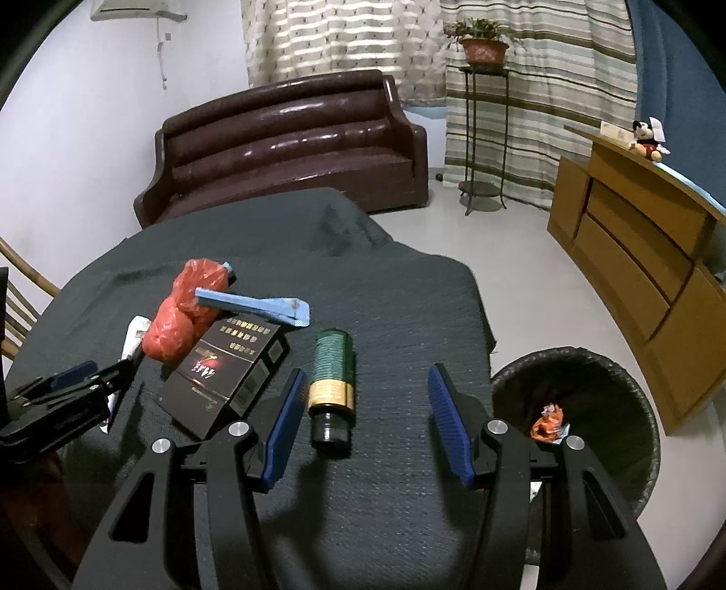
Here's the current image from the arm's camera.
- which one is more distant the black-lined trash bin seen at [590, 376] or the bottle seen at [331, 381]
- The black-lined trash bin.
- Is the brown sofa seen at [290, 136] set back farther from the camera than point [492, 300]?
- Yes.
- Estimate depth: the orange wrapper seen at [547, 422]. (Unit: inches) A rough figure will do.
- Roughly 11 in.
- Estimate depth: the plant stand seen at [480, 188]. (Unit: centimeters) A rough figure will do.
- Roughly 157 cm.
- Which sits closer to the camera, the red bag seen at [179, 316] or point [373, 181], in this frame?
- The red bag seen at [179, 316].
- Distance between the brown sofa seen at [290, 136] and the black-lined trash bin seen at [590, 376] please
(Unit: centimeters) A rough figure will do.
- Roughly 204 cm.
